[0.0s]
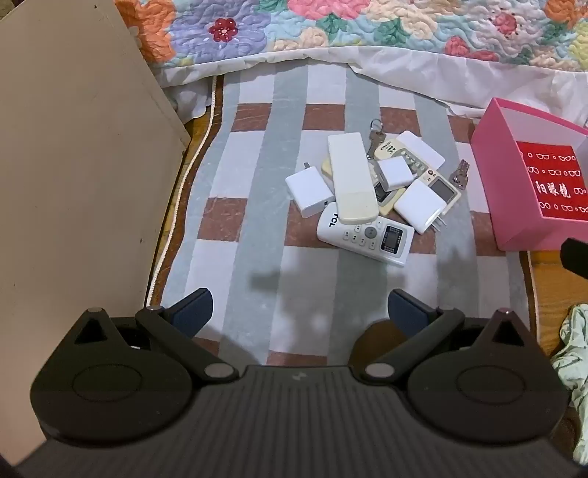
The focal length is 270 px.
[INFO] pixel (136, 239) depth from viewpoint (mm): 340
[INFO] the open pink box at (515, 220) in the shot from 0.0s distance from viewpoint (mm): 273
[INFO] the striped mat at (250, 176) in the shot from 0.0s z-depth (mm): 418
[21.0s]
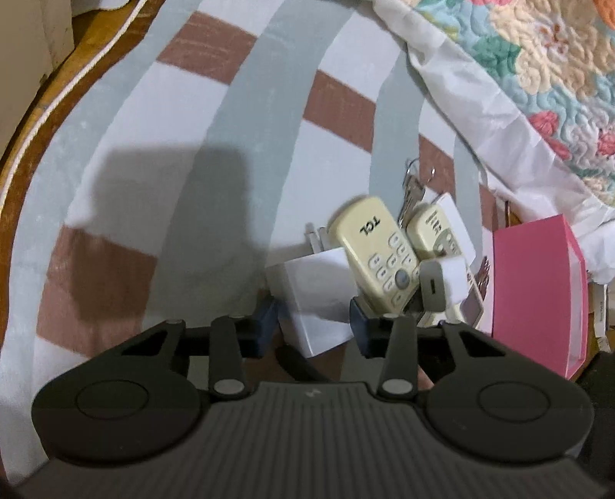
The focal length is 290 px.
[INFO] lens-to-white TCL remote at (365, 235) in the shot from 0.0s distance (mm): 340
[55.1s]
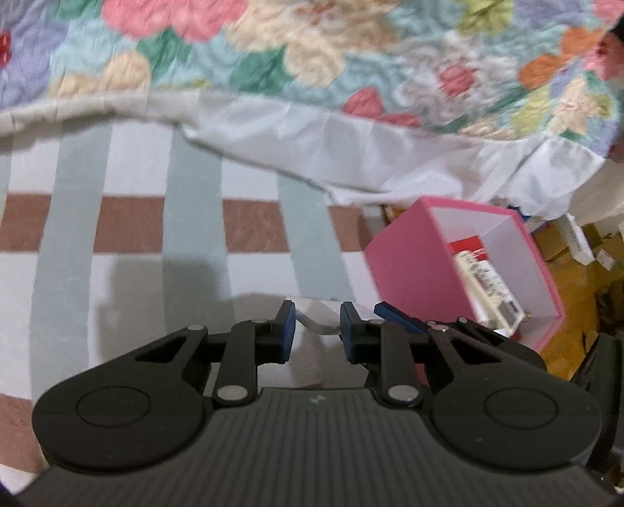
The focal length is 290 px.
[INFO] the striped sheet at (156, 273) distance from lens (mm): 234
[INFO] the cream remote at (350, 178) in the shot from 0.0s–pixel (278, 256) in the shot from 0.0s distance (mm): 140
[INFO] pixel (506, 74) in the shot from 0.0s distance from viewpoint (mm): 335
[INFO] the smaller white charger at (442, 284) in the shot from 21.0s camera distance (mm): 203
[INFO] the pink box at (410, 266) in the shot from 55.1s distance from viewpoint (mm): 288
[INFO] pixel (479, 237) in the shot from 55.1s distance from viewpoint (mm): 473
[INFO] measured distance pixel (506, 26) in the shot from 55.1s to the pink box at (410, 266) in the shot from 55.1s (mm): 277
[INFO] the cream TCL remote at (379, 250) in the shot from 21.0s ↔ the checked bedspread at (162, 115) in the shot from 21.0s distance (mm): 181
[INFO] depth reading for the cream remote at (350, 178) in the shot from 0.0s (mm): 356
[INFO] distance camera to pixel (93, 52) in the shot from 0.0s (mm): 204
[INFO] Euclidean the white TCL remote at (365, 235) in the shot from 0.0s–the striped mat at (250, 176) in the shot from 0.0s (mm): 198
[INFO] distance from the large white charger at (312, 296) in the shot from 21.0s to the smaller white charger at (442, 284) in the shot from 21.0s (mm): 111
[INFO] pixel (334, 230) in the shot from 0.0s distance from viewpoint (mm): 348
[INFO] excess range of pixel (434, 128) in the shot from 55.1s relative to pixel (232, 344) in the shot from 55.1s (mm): 250
